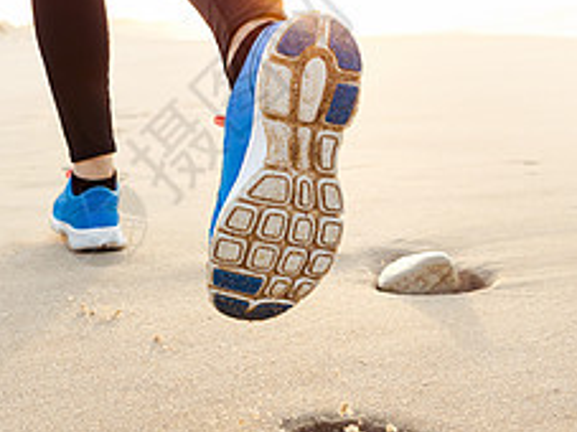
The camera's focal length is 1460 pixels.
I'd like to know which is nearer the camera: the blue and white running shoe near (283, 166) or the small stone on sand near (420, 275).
the blue and white running shoe

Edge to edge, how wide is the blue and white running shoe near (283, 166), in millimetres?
roughly 96 millimetres

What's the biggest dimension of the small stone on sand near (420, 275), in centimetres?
roughly 8.6 centimetres

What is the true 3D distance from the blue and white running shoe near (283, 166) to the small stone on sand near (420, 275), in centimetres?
roughly 44.4 centimetres

